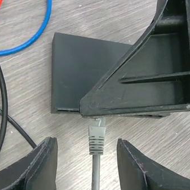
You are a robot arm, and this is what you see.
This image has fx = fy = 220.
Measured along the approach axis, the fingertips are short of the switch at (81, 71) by 13.5cm.
